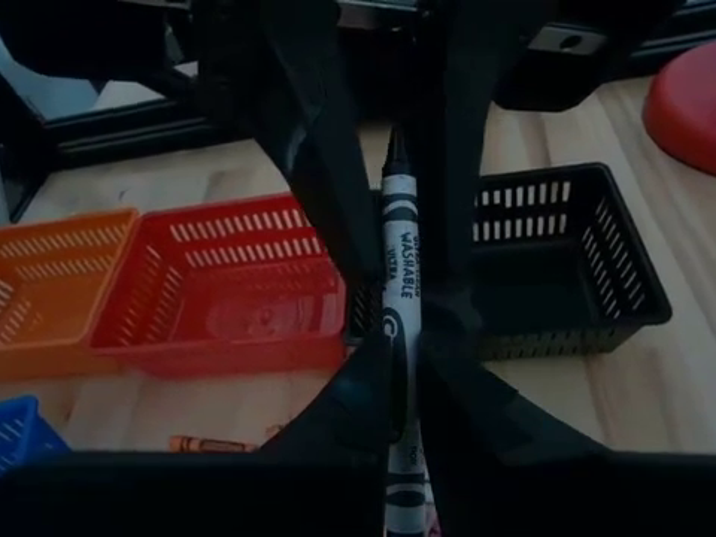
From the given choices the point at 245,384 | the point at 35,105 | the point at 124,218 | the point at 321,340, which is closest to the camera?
the point at 321,340

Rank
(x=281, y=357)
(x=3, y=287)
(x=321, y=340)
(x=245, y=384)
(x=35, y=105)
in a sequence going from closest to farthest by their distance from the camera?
(x=321, y=340), (x=281, y=357), (x=245, y=384), (x=3, y=287), (x=35, y=105)

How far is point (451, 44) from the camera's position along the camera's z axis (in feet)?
0.390

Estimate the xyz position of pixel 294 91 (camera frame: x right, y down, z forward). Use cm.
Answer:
(-1.4, -3.9, 10.7)

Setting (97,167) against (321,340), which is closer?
(321,340)

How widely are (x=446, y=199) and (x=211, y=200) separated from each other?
1.144 feet

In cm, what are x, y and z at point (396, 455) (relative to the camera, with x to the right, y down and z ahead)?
(0.8, 3.9, 10.0)

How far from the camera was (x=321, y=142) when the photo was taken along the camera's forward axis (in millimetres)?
106

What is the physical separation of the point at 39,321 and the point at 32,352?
3.90 inches

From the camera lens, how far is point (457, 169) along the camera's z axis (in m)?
0.113

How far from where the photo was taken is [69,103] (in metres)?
0.539

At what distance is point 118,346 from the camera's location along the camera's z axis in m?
0.295

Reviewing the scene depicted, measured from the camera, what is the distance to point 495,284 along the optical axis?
1.011ft

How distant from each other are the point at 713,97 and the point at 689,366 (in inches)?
8.21

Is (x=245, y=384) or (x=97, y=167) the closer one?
(x=245, y=384)

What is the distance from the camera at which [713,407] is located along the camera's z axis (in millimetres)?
240

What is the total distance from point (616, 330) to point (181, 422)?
0.248m

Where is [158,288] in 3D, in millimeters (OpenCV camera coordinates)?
(-140, 14, 340)

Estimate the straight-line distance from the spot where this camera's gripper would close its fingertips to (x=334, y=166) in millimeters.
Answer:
44

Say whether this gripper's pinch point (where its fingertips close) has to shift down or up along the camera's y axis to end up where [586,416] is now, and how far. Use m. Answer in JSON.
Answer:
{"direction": "down", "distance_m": 0.058}

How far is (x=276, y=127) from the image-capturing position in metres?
0.124

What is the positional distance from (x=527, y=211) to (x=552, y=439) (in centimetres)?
26.6

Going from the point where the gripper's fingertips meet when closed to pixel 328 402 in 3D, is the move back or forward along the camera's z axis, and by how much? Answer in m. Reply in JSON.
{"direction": "back", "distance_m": 0.037}

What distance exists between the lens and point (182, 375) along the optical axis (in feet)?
1.002

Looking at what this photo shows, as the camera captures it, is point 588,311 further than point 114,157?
No

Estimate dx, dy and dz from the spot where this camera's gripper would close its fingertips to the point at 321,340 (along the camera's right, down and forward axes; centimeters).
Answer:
(-2.9, 1.9, 14.4)

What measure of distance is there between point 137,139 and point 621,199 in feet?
1.432
